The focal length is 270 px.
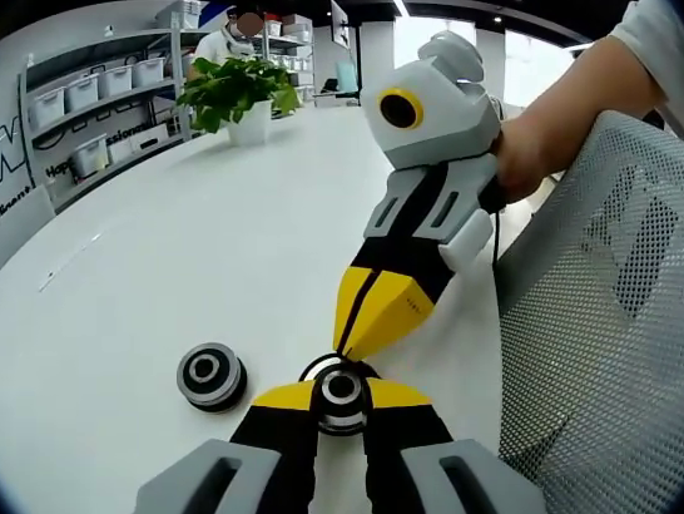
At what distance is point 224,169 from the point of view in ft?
1.67

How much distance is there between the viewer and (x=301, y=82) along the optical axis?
12.010 ft

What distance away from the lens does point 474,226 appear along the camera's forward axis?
115 mm

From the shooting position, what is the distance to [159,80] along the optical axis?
145.8 cm

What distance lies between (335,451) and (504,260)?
21.4 centimetres

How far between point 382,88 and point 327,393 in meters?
0.17

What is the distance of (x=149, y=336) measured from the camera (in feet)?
0.54

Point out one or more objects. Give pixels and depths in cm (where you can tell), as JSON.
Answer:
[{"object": "wheel", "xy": [341, 388], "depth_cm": 12.2}, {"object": "grey mesh chair", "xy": [633, 332]}]

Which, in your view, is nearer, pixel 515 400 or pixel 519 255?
pixel 515 400

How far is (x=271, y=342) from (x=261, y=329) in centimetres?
1.5

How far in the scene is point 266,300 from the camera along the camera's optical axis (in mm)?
199

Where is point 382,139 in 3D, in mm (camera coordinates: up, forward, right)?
(77, 161, 26)

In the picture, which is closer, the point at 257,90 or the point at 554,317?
the point at 554,317

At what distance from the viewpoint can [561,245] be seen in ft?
0.53

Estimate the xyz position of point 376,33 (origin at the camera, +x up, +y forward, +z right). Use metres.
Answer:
(4.604, 3.969, 0.650)

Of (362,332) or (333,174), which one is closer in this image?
(362,332)

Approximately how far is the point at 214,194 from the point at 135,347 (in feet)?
0.97

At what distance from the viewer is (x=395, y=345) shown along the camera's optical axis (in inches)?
6.37
